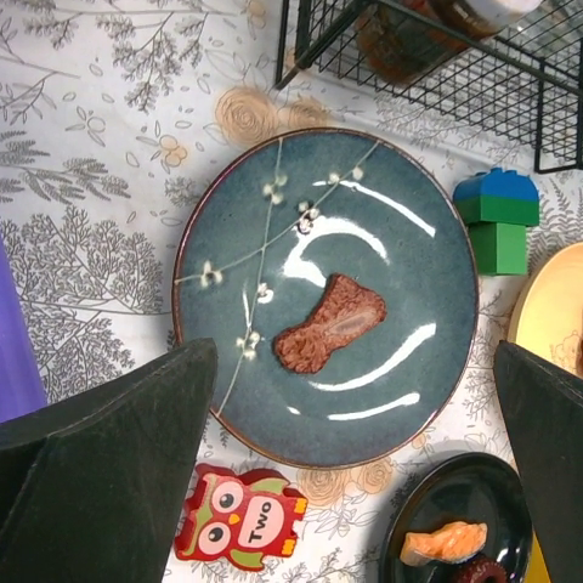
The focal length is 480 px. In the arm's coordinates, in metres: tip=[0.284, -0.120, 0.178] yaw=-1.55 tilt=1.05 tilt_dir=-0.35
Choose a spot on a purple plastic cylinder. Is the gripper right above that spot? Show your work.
Purple plastic cylinder: at (11, 385)
Spot straight below the gripper: (224, 340)
Error right in the image ≈ -0.098 m
Error up in the image ≈ -0.019 m
Image right, in the arm's axes = (cos(yaw), sin(yaw)) = (cos(-1.55), sin(-1.55)) = (0.021, -1.000)
Image up, in the arm's axes = (-sin(yaw), cos(yaw)) = (1.000, 0.021)
Move = error right × image right + error up × image up = -0.098 × (0.021, -1.000) + (-0.019) × (1.000, 0.021) = (-0.021, 0.098) m
Goal = tip + move = (0.284, -0.120) + (-0.021, 0.098) = (0.263, -0.022) m
Length of the move = √((-0.021)² + 0.098²) = 0.100 m
Lined up (within 0.02 m)? 0.100 ≥ 0.02, so no
